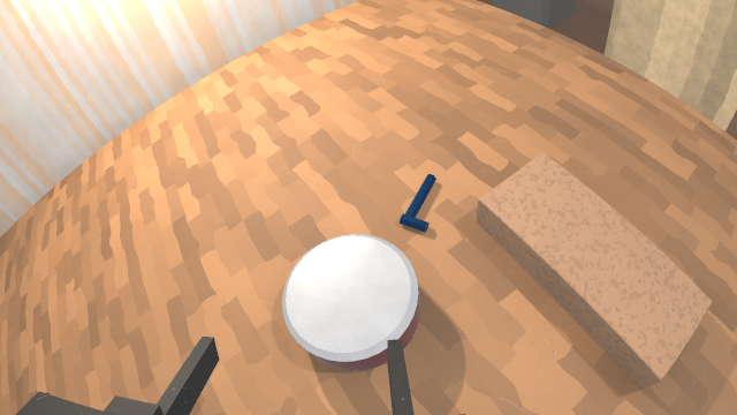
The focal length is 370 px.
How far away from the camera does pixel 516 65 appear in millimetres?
378

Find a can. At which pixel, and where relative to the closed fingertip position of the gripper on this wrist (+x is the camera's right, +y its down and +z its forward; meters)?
[351,301], offset (0.013, 0.009, 0.099)

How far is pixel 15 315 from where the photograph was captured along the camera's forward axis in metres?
0.297

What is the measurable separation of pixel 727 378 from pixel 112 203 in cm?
60.7

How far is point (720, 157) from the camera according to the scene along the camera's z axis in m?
0.251

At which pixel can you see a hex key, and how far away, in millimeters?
(417, 205), 279 millimeters

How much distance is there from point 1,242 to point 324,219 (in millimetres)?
571

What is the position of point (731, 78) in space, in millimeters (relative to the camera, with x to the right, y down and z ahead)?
(1588, -561, 993)

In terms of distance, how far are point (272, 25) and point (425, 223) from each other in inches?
16.72

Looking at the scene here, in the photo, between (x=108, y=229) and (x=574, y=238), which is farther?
(x=108, y=229)

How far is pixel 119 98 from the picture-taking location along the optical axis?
43.5 cm

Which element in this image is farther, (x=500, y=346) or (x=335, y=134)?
(x=335, y=134)

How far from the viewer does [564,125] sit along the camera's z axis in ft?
1.019

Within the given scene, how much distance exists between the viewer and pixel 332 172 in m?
0.326

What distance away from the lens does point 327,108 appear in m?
0.385

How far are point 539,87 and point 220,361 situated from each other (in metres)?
0.389

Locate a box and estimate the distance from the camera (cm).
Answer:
(595, 268), 19.7 cm

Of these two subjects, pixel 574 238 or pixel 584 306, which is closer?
pixel 584 306

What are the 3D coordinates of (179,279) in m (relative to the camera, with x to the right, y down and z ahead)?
(-0.163, 0.062, 0.287)

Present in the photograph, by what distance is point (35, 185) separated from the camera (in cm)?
41.0
